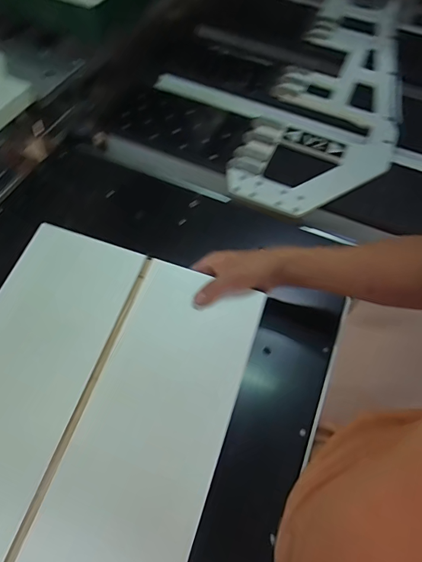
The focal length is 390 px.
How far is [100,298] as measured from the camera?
1.870 ft

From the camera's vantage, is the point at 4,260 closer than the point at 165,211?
Yes

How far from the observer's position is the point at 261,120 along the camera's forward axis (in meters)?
0.82

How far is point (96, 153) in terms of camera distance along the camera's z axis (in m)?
0.80

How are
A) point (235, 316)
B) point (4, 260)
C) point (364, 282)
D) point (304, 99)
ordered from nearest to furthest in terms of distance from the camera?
point (364, 282) < point (235, 316) < point (4, 260) < point (304, 99)

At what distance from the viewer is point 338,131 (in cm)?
81.9

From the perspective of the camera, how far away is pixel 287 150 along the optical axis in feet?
2.59

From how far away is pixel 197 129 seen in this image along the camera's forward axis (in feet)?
2.56

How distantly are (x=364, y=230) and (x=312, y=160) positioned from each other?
18.0 cm

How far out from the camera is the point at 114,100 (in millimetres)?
814

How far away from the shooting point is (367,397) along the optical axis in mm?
949

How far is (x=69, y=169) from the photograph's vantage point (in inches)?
29.20

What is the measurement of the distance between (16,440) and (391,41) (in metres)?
1.19

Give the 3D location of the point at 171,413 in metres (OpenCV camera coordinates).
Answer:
(-0.059, 0.197, 0.579)

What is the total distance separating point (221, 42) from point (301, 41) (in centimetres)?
21.4

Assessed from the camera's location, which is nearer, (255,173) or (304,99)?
(255,173)

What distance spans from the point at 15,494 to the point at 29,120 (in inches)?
26.71

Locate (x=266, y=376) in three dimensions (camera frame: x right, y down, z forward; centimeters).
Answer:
(8.0, 13.9, 57.1)

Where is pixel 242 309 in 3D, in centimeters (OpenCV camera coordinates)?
(4.5, 4.0, 55.3)

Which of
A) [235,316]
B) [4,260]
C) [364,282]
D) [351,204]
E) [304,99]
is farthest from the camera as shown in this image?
[304,99]

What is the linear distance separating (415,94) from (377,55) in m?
0.13

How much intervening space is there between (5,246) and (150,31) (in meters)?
0.92
